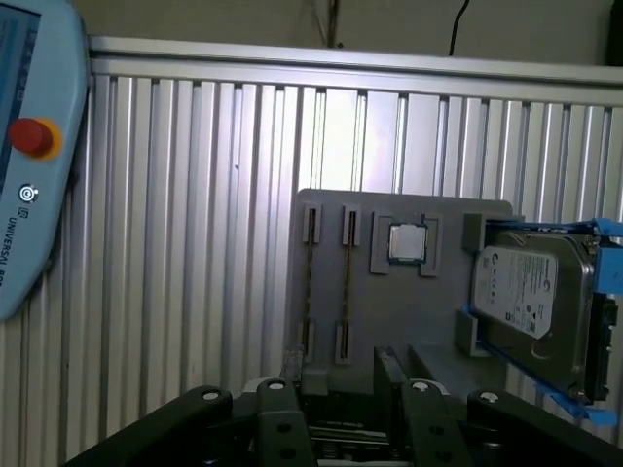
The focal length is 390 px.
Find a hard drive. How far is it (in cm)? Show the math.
Location: (543, 320)
Endpoints: (535, 379), (551, 231)
Span in pixels = √((551 − 535)² + (379 − 231)²) = 149 px
Actual span ≈ 10.2 cm
Depth = focal length × actual span / span in pixels = 390 × 10.2 / 149 = 26.7 cm
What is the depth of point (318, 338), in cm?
36.9
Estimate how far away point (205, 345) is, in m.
0.379
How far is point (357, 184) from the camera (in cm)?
36.9
